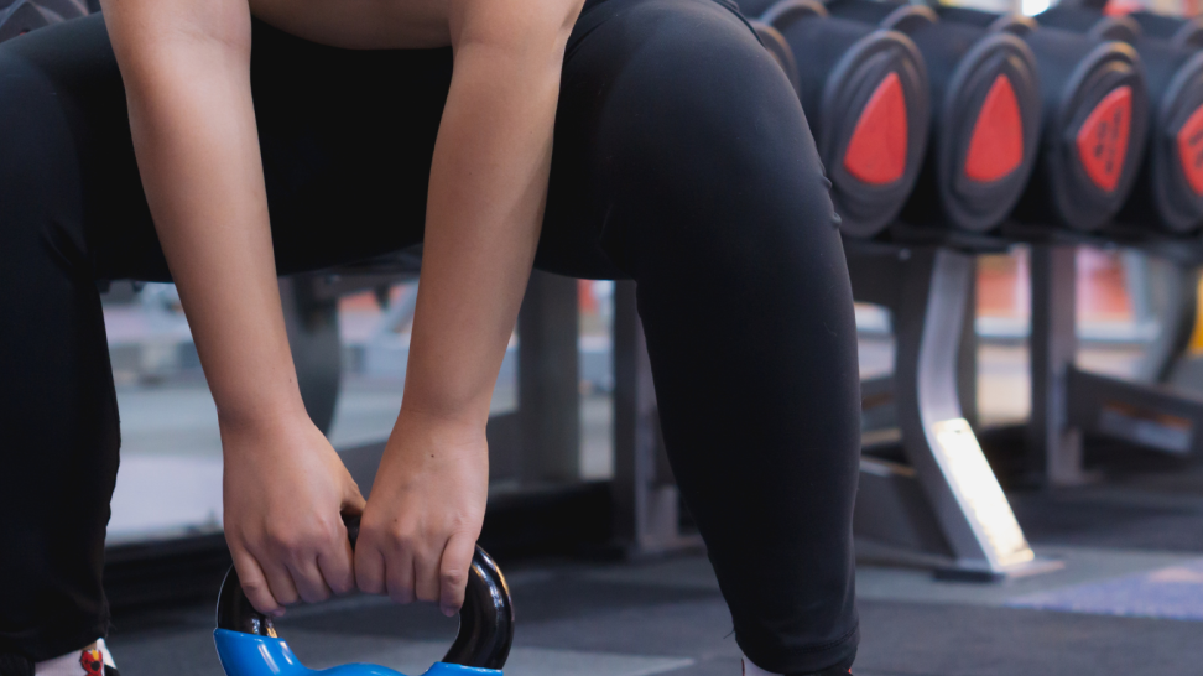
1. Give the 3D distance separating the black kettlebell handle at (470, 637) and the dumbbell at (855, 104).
1.15 m
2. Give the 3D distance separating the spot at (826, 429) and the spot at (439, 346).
0.23 m
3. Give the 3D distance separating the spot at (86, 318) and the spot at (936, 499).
1.43 m
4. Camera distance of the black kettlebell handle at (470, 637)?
1.53 m
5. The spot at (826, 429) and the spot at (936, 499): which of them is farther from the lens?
The spot at (936, 499)
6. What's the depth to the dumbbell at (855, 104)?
2.57 m
